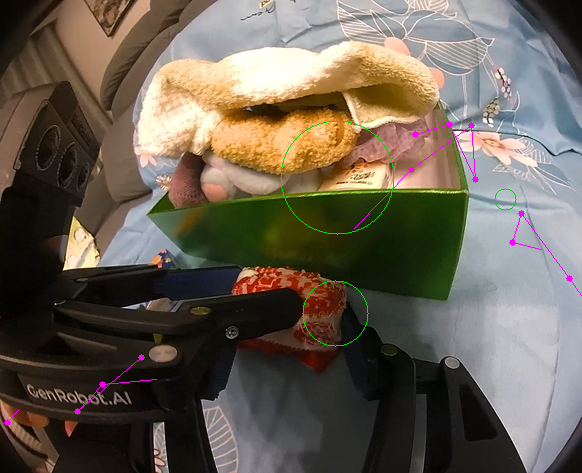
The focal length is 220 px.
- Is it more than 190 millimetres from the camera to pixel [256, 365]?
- No
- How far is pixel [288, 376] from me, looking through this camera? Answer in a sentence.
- From the look of it, pixel [288, 376] is 113 millimetres from the camera.
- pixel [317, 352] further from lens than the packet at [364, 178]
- No
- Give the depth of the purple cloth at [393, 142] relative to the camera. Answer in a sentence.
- The purple cloth at [393, 142] lies at roughly 135 millimetres from the camera.
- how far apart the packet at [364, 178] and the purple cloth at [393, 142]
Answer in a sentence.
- The distance of the packet at [364, 178] from the purple cloth at [393, 142] is about 36 millimetres.
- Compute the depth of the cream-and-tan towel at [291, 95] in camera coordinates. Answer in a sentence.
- Looking through the camera, the cream-and-tan towel at [291, 95] is about 105 millimetres away.
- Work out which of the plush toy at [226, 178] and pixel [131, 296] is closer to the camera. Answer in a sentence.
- Checking the plush toy at [226, 178] against pixel [131, 296], the one with less depth is pixel [131, 296].
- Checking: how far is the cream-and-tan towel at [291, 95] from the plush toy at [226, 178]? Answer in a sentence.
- The direct distance between the cream-and-tan towel at [291, 95] and the plush toy at [226, 178] works out to 78 millimetres.
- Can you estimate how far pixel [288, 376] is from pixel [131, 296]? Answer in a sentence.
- Measured point to point, pixel [131, 296] and pixel [288, 376] are 102 millimetres apart.
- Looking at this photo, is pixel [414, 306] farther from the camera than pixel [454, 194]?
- Yes
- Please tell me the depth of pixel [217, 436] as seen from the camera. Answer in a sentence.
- In this image, the depth of pixel [217, 436] is roughly 99 millimetres.
